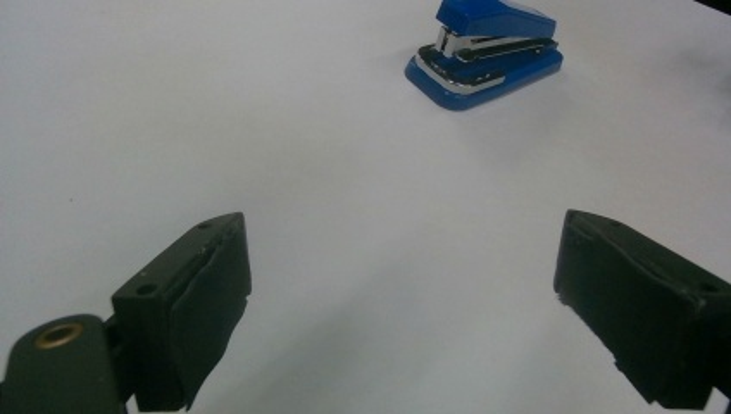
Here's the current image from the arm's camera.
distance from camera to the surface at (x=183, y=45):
26 cm
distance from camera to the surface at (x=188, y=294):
7 cm
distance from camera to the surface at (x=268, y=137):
21 cm
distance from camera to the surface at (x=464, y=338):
15 cm
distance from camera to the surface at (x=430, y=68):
25 cm
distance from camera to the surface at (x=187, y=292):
7 cm
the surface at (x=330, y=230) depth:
18 cm
